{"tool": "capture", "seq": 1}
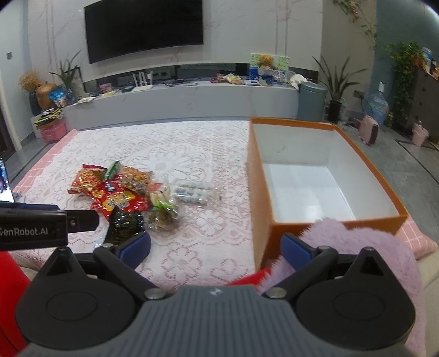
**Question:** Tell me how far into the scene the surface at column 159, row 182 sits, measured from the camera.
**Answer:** It's 0.44 meters away.

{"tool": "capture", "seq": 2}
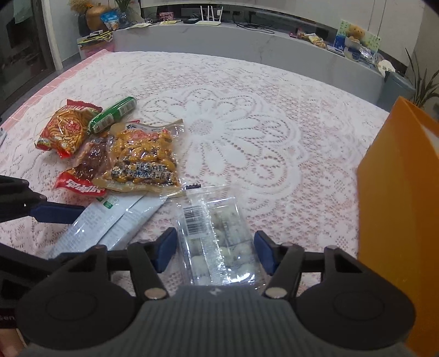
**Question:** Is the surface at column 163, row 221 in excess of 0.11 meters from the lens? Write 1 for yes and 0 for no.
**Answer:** 1

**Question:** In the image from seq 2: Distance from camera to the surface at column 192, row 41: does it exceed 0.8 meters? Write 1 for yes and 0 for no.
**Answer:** 1

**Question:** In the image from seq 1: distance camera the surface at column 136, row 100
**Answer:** It's 1.67 meters away.

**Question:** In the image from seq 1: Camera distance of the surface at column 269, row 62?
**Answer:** I'd say 1.62 meters.

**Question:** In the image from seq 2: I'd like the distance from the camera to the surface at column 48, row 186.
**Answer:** The surface at column 48, row 186 sits about 0.18 meters away.

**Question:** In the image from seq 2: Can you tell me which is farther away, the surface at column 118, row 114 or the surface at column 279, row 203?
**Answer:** The surface at column 118, row 114, I'd say.

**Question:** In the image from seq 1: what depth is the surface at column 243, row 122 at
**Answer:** About 0.69 meters from the camera.

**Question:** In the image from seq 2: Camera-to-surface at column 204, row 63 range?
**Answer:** Depth: 0.39 meters.

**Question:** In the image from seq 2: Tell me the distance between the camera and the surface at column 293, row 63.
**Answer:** 1.25 meters or so.

